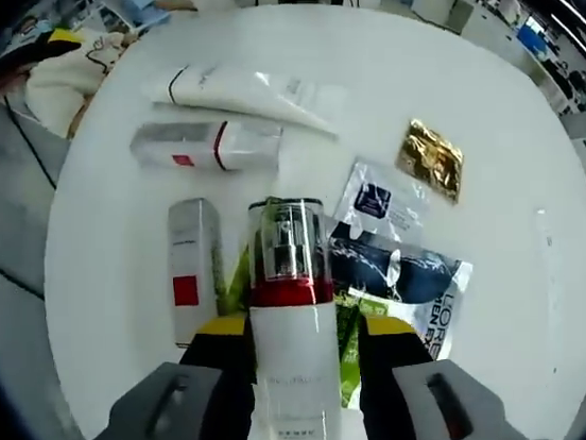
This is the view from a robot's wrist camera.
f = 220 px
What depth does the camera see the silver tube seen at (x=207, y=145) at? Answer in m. about 0.134m
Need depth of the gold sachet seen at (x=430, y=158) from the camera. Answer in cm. about 16.4cm
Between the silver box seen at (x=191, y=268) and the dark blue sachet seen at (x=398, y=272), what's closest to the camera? the silver box
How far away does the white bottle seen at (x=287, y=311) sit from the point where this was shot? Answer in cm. about 9.0cm
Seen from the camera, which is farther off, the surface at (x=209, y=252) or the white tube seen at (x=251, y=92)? the white tube seen at (x=251, y=92)
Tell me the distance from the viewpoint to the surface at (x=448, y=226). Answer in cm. about 14.6cm
